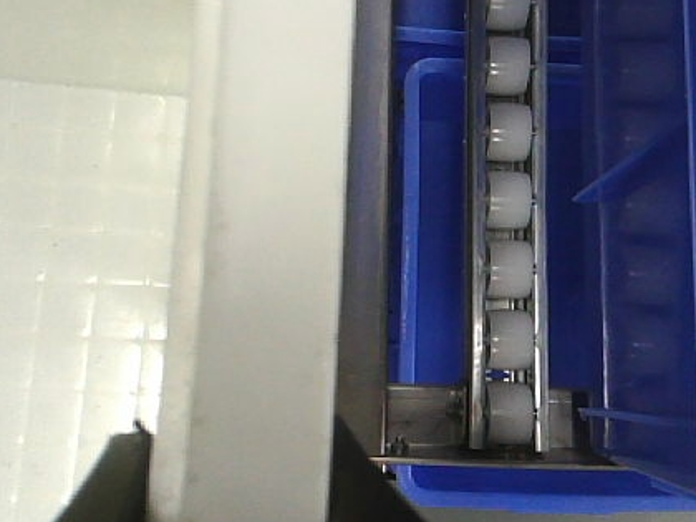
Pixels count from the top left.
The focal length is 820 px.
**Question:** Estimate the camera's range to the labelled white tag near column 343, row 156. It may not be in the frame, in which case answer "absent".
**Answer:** absent

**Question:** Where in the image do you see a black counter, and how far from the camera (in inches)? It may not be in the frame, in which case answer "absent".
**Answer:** absent

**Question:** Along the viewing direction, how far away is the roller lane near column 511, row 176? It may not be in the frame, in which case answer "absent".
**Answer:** 16.1 inches

